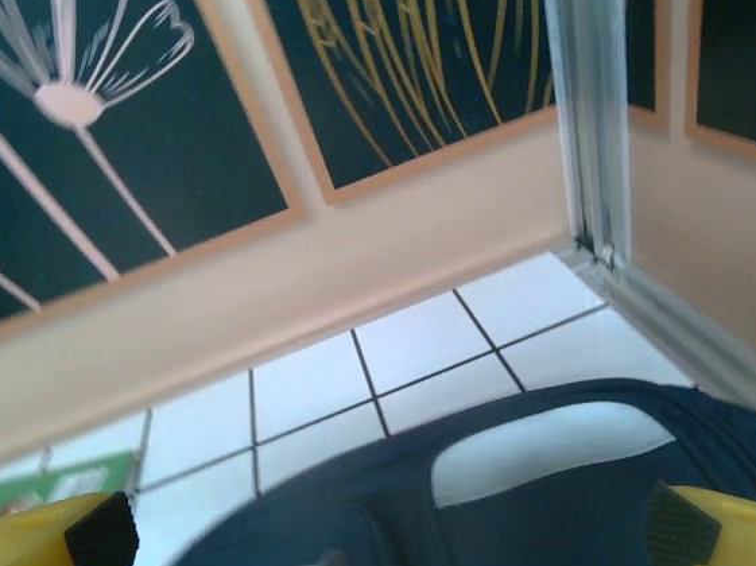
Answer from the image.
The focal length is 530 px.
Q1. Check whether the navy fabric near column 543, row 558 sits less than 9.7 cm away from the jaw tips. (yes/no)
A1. no

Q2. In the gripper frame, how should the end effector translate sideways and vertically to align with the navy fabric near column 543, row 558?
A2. right 8.3 cm, down 15.8 cm

